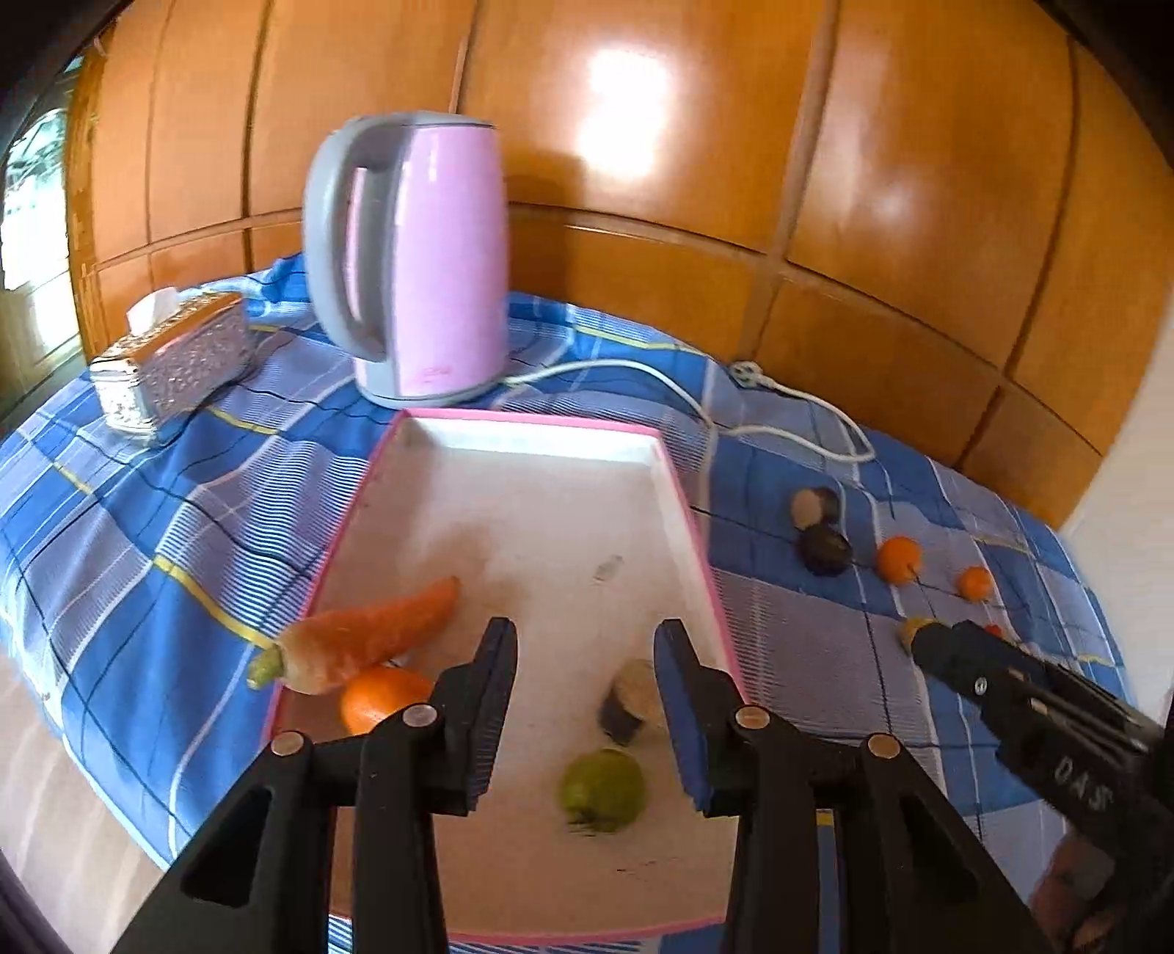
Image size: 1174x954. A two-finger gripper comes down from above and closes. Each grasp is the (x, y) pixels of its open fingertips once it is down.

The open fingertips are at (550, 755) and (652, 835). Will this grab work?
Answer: Yes

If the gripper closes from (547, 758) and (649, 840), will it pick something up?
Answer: Yes

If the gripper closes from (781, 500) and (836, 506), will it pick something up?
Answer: Yes

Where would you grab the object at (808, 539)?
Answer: [[786, 512], [850, 525]]

